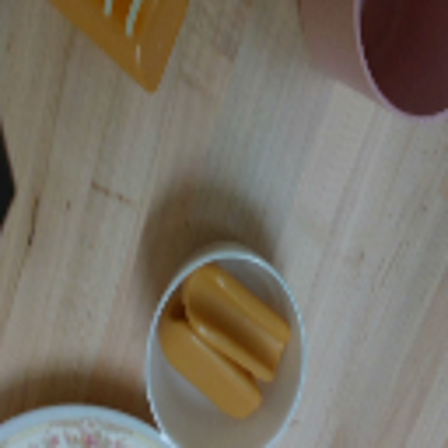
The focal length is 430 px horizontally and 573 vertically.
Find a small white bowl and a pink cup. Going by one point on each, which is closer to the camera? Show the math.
Small white bowl: pixel (183, 418), depth ≈ 30.3 cm
Pink cup: pixel (393, 50), depth ≈ 27.1 cm
Compare the depths: 27.1 < 30.3
Answer: pink cup
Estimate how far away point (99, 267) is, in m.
0.313
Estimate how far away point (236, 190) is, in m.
0.307
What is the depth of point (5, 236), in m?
0.301
